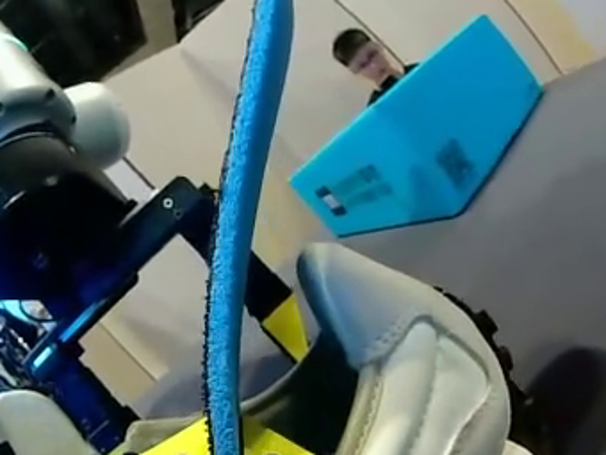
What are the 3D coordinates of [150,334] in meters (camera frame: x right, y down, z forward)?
(-0.740, 0.519, 1.672)

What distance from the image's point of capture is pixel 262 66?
8.8cm

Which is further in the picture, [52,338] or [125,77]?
[125,77]

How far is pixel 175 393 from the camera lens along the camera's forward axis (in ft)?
1.955

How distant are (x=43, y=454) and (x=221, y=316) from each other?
108 millimetres

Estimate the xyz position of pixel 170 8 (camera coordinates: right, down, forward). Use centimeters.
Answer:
(-171.1, -326.4, 454.4)

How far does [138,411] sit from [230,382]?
0.755m

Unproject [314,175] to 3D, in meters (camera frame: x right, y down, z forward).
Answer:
(0.020, -0.082, 0.592)

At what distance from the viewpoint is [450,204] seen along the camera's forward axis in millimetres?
380

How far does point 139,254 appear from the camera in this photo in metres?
0.155

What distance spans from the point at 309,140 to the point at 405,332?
6.230ft

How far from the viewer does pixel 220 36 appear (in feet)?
6.055

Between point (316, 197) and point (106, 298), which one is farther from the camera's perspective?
point (316, 197)

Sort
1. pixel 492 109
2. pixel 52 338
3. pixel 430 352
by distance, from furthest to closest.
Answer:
1. pixel 492 109
2. pixel 52 338
3. pixel 430 352

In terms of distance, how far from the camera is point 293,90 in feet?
6.231

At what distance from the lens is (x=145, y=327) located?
166.4 centimetres

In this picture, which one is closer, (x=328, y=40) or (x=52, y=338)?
(x=52, y=338)

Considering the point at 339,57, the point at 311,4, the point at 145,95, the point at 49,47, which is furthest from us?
the point at 49,47

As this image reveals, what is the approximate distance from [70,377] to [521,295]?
10.36 inches

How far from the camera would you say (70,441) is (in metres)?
0.112

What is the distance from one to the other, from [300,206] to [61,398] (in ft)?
5.697

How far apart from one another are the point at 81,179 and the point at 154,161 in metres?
1.615

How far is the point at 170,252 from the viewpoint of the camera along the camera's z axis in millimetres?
1581
